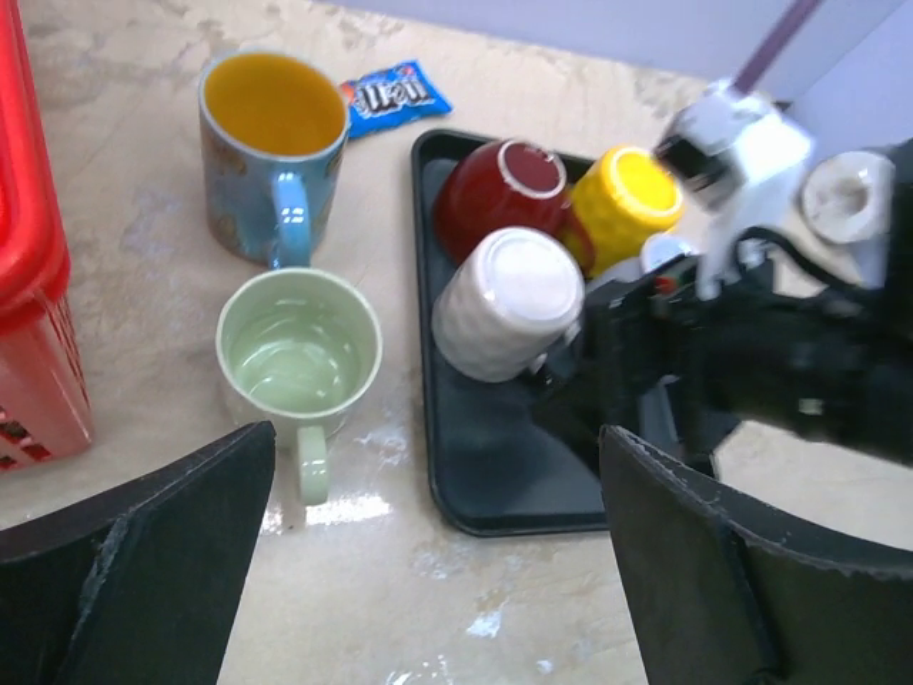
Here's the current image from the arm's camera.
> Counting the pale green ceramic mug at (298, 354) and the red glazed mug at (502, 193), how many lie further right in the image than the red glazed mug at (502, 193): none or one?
None
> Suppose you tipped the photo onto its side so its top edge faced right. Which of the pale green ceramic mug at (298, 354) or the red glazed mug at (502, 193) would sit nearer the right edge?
The red glazed mug
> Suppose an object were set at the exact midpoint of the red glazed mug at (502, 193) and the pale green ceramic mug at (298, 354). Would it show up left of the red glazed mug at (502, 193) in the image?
Yes
